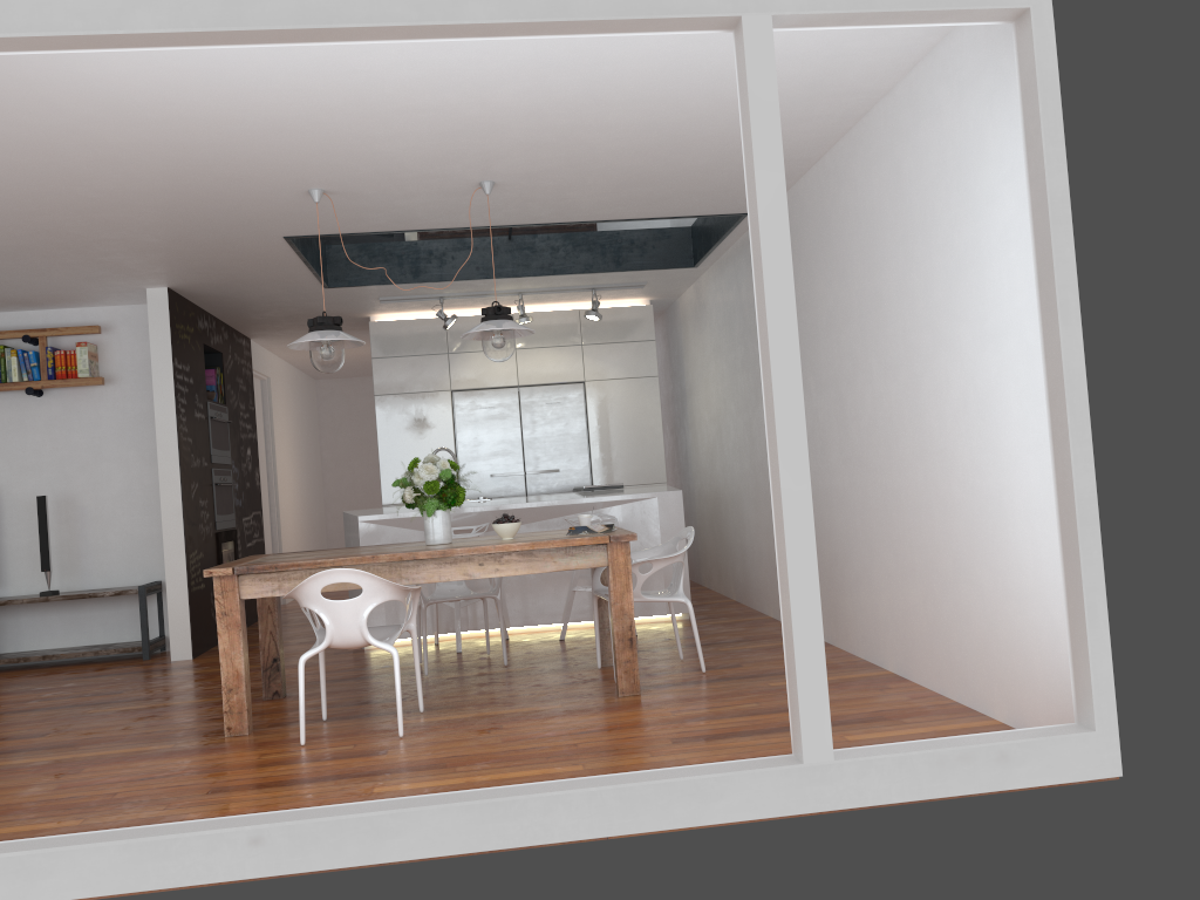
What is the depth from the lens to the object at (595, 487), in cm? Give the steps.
Edge pixels: (572, 490), (624, 487)
True size across the view ≈ 38.1 cm
Size in pixels = √((624 − 572)² + (490 − 487)²) = 52 px
Focal length ≈ 1040 px
Depth = focal length × true size ÷ size in pixels = 1040 × 38.1 ÷ 52 = 762.0 cm
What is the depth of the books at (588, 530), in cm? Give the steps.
Edge pixels: (567, 531), (615, 528)
True size across the view ≈ 23.5 cm
Size in pixels = √((615 − 567)² + (531 − 528)²) = 48 px
Depth = focal length × true size ÷ size in pixels = 1040 × 23.5 ÷ 48 = 509.2 cm
